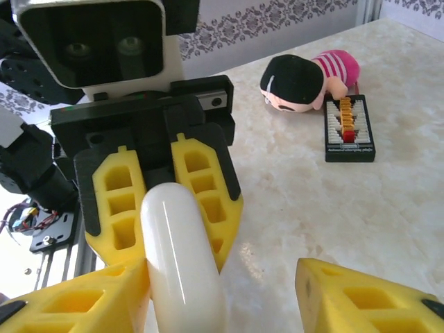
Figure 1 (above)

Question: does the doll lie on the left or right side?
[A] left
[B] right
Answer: [B] right

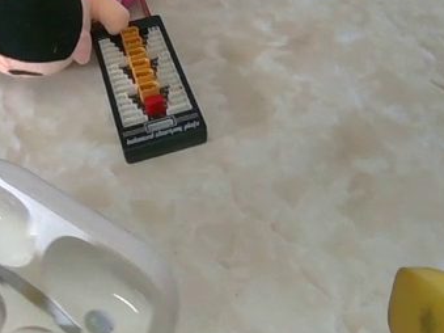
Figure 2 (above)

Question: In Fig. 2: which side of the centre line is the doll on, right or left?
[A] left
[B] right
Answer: [A] left

